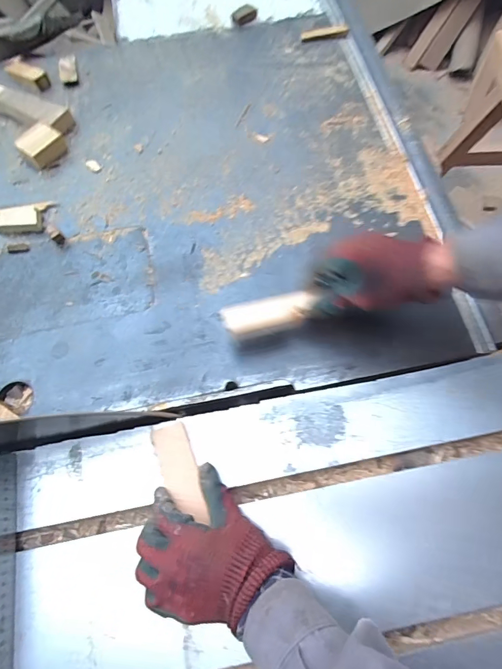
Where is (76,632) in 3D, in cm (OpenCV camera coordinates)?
(-17.3, 29.6, 40.4)

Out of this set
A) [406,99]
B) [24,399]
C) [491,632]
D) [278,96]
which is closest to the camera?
[491,632]

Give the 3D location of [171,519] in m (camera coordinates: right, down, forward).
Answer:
(-0.076, 0.177, 0.388)

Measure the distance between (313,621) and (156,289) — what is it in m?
0.41

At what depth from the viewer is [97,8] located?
77.25 inches

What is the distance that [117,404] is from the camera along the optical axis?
0.49m

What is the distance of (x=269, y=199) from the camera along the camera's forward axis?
0.60 meters

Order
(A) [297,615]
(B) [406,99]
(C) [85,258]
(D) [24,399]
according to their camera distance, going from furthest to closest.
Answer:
1. (B) [406,99]
2. (C) [85,258]
3. (D) [24,399]
4. (A) [297,615]

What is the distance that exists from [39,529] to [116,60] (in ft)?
2.52

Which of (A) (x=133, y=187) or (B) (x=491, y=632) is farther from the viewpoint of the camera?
(A) (x=133, y=187)

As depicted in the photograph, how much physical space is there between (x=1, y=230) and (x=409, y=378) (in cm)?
59.5

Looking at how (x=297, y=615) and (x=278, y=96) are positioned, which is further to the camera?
(x=278, y=96)

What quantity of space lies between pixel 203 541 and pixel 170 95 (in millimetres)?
681

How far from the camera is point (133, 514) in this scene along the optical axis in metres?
0.46

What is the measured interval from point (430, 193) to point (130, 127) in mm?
486

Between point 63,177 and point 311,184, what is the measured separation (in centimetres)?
38.3

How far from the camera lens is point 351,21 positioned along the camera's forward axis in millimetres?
775

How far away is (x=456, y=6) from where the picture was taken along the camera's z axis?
1.68 m

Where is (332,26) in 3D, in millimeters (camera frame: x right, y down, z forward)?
(149, -566, 748)

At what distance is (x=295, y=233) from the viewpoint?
576 mm

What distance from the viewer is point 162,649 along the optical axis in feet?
1.30

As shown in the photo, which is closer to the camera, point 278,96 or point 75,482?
point 75,482

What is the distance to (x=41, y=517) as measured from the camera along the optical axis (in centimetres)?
44.3
